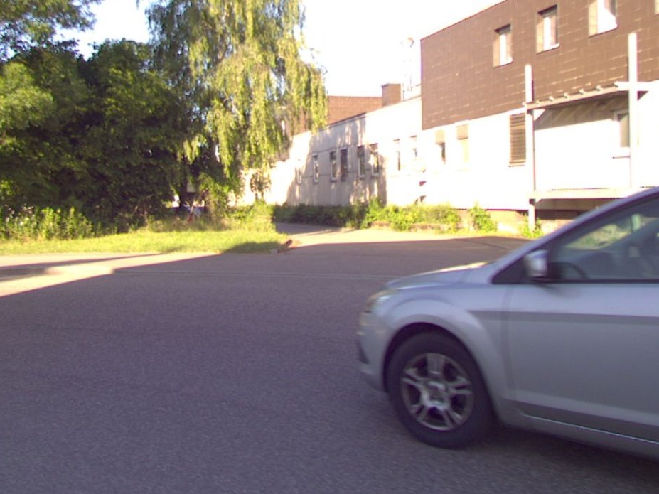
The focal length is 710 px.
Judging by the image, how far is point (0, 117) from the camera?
15472 millimetres

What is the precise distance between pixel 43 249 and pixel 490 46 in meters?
15.9

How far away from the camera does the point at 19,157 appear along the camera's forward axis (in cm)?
2049

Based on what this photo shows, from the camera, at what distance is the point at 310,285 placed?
10.4 metres

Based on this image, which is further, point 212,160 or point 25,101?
point 212,160

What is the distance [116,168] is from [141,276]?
1177cm

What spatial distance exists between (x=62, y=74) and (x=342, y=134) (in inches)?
810

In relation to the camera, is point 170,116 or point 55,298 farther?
point 170,116

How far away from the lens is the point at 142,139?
2224 centimetres

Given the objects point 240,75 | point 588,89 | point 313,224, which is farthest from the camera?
point 313,224

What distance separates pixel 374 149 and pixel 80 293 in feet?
81.6

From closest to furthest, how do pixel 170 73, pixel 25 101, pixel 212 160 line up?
pixel 25 101 < pixel 170 73 < pixel 212 160

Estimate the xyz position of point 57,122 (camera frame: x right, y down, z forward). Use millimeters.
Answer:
(-7590, -3351, 19035)

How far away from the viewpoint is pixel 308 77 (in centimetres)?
2531

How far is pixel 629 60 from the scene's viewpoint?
17.7 metres

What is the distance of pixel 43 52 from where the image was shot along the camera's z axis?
2145 centimetres

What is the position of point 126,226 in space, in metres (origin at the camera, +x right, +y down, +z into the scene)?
(-6.86, -0.66, 23.51)

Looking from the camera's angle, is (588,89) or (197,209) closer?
(588,89)

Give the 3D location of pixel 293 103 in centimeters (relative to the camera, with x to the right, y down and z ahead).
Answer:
(-125, -482, 2419)

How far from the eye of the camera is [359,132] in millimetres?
35613

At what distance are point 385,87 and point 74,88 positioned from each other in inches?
1013

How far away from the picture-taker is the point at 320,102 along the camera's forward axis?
82.7 feet

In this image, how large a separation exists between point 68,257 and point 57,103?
17.1 ft
